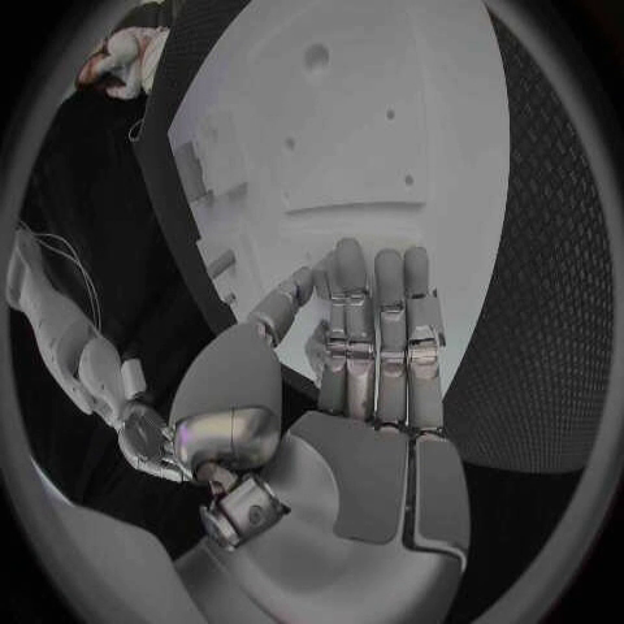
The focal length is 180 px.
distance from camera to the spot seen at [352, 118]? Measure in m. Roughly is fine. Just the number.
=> 0.08
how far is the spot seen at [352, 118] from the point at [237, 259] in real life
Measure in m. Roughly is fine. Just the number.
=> 0.17
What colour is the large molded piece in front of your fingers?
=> White or light grey
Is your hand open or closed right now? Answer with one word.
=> Open
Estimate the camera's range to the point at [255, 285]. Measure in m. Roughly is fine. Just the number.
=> 0.21
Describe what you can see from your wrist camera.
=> A grey robotic hand with metallic joints reaches in from the bottom, its fingers stretched out over a large, pale molded piece with small round marks and raised features. The piece has dark, textured material beside it. Another robotic arm or hand is visible on the left against a dark background, and the view is framed by a round, dark border.
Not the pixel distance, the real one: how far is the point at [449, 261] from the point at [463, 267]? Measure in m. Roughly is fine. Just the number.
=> 0.01
